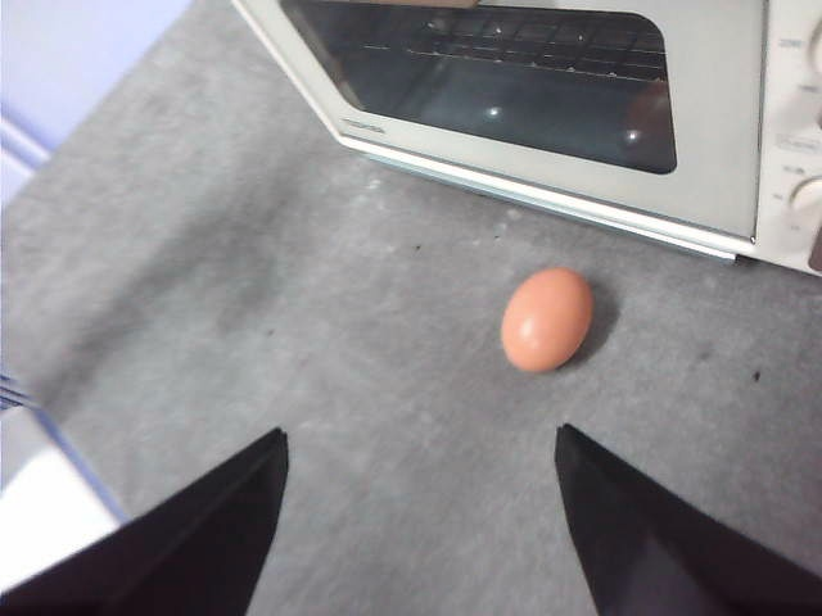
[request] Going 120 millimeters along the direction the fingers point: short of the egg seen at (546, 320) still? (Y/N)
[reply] Y.
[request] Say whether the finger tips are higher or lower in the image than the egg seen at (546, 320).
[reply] Lower.
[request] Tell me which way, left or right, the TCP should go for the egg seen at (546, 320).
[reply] Right.
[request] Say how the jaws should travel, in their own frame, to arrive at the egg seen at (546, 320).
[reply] 63 millimeters to the right, then 40 millimeters down, then 165 millimeters forward.
